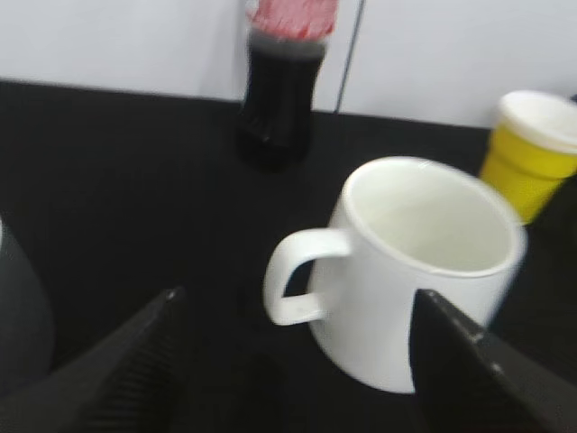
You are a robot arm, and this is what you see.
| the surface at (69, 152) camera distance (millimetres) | 352 |
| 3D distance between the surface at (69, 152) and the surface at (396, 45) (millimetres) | 317 |
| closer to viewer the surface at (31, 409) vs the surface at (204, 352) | surface at (31, 409) |
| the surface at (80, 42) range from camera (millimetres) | 415 |
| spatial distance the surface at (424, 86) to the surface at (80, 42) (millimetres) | 344 |
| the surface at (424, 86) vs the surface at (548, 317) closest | surface at (548, 317) |
